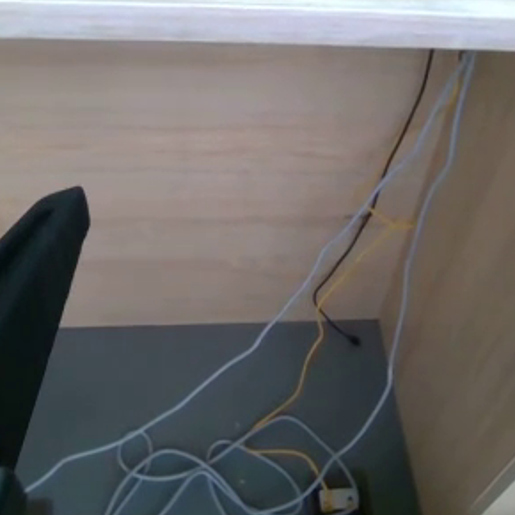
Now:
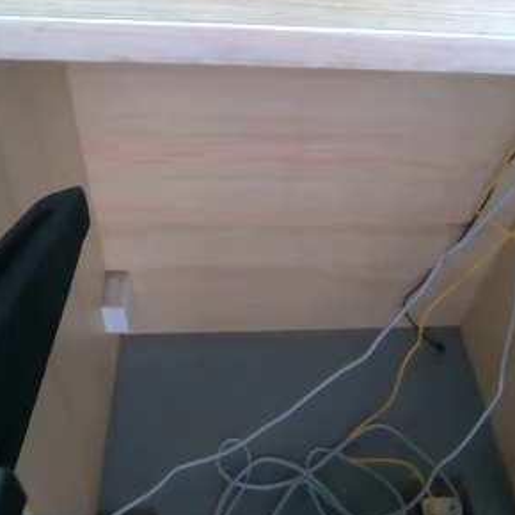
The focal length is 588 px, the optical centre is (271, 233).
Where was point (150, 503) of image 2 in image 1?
[40, 495]
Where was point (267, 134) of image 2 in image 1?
[142, 125]
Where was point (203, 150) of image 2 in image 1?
[81, 141]
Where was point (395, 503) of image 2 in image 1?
[292, 494]
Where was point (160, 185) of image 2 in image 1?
[45, 177]
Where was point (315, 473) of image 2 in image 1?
[213, 464]
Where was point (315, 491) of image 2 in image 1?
[212, 482]
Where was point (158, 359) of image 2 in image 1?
[68, 351]
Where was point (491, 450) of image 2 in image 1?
[395, 442]
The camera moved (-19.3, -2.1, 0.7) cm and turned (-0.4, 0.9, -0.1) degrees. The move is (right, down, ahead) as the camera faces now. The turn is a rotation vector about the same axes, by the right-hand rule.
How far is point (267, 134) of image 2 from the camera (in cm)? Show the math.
Match in image 1: (142, 125)
Lens distortion: small
Corrected for the turn = (142, 125) rotated by (0.4, -0.9, 0.1) degrees = (132, 120)
Shift in x = 132 − 267 = -135 px
Pixels from centre = 132 − 271 = -139 px
Depth = (focal length × move right − pixels from centre × move ahead) / shift = (588 × (-19.3) − (-139) × 0.7) / (-135) = (-11348.4 − (-97.3)) / (-135) = -11251.1 / (-135) = 83.3 cm
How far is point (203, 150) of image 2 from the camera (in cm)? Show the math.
Match in image 1: (81, 141)
Lens distortion: small
Corrected for the turn = (81, 141) rotated by (0.4, -0.9, 0.1) degrees = (71, 136)
Shift in x = 71 − 203 = -132 px
Pixels from centre = 71 − 271 = -200 px
Depth = (focal length × move right − pixels from centre × move ahead) / shift = (588 × (-19.3) − (-200) × 0.7) / (-132) = (-11348.4 − (-140)) / (-132) = -11208.4 / (-132) = 84.9 cm
